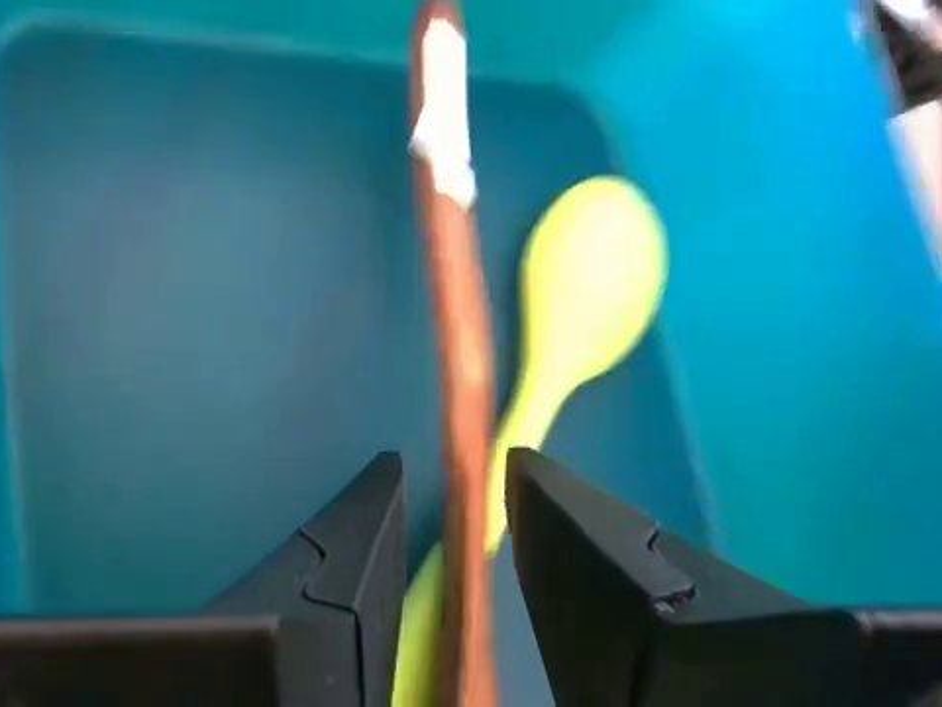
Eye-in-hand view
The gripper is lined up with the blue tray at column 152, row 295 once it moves 2.4 in to the left and 0.9 in up.
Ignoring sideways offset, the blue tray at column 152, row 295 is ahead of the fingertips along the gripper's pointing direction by 1.4 in.
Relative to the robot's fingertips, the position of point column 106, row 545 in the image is lower.
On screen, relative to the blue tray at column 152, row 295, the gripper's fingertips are lower.
